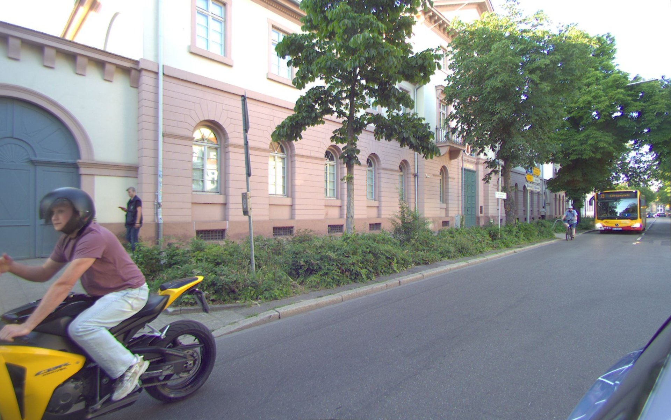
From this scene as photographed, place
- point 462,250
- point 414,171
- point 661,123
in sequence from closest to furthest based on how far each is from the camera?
point 462,250
point 414,171
point 661,123

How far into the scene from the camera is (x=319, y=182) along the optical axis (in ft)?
50.8

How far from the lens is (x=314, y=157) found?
1518cm

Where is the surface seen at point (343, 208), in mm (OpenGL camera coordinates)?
(586, -127, -16734)

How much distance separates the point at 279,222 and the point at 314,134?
4.16m

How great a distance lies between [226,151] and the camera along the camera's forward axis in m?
12.4

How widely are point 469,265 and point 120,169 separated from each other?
10.5 metres

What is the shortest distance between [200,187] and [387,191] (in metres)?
10.5

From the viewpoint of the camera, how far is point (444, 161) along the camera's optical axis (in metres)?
23.0

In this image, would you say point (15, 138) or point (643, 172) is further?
point (643, 172)

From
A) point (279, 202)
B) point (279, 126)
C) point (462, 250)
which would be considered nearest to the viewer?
point (279, 126)

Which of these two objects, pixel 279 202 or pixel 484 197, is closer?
pixel 279 202

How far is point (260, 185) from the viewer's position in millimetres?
13225

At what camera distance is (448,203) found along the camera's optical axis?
932 inches

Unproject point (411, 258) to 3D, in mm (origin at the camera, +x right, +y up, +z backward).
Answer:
(2078, -1300, -8937)

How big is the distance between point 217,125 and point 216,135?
0.37 m

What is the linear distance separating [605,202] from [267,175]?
2888cm

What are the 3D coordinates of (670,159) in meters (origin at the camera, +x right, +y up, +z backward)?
(32.23, 4.23, -32.96)

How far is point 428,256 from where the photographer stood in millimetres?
9839

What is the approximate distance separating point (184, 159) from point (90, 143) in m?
2.50

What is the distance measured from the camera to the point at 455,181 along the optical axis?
24169 mm

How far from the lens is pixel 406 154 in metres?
20.6
